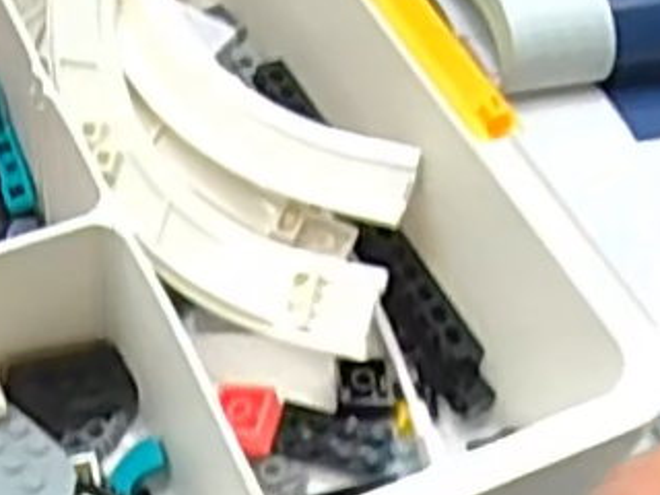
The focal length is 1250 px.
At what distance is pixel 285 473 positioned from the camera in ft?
1.127

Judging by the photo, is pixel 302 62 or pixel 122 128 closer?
pixel 122 128

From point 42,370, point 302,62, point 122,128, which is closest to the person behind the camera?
point 42,370

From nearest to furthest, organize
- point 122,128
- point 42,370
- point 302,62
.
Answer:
1. point 42,370
2. point 122,128
3. point 302,62

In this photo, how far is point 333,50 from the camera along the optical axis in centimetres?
39.6

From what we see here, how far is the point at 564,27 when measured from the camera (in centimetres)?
44.4

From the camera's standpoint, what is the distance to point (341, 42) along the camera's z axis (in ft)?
1.275

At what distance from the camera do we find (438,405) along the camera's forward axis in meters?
0.364

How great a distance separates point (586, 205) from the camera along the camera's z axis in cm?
44.0

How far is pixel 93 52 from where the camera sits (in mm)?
384

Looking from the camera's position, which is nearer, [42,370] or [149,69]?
[42,370]

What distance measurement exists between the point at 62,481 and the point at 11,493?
0.042 ft

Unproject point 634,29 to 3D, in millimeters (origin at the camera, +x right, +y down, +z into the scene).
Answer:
(111, -80, 473)

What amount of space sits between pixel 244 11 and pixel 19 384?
0.174 meters

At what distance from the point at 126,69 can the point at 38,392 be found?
4.27 inches

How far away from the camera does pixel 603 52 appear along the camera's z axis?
1.470 feet

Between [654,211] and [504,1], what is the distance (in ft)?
0.293

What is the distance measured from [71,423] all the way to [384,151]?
0.383ft

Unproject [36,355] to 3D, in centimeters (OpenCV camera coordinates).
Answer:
(-8.0, 3.0, 33.7)

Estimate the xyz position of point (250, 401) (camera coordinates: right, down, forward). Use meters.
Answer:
(-0.022, 0.042, 0.342)

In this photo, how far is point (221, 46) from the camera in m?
0.416

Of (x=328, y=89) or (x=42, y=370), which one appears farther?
(x=328, y=89)

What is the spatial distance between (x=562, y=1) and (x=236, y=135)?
0.473 ft
